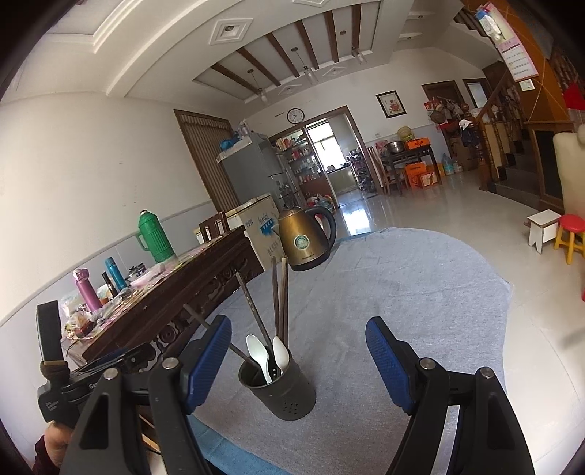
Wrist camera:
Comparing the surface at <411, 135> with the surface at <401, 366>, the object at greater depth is the surface at <411, 135>.
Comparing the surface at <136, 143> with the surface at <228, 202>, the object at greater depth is the surface at <228, 202>.
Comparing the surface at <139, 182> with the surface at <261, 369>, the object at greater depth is the surface at <139, 182>.
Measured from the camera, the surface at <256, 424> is 0.3 m away.
